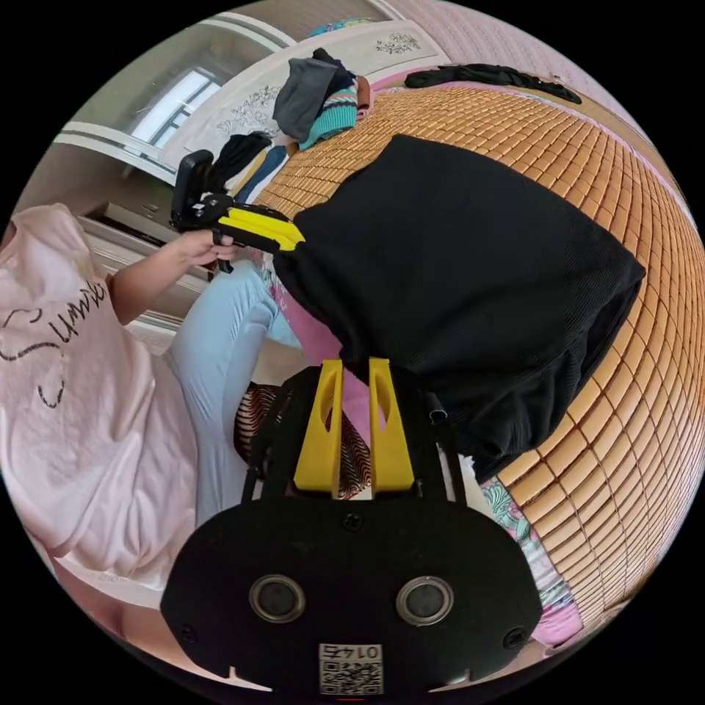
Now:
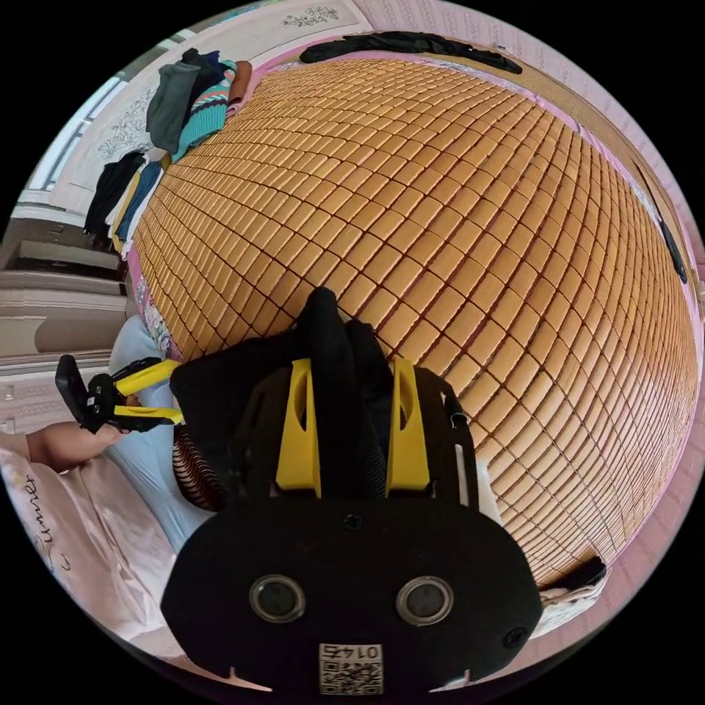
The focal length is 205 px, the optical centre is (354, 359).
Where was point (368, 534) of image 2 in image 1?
on the gripper
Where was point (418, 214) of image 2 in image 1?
[557, 187]
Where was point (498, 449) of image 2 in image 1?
[652, 366]
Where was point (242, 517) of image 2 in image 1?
on the gripper
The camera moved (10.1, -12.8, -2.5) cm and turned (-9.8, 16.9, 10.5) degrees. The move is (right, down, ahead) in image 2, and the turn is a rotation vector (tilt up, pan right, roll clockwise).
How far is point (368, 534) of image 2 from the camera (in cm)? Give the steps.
Match in image 1: it moves with the camera, so can't triangulate
Depth by eye ≈ 4.1 cm
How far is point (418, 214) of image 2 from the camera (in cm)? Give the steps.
Match in image 1: (557, 187)
Lens distortion: too large to triangulate
Depth by eye ≈ 15.4 cm
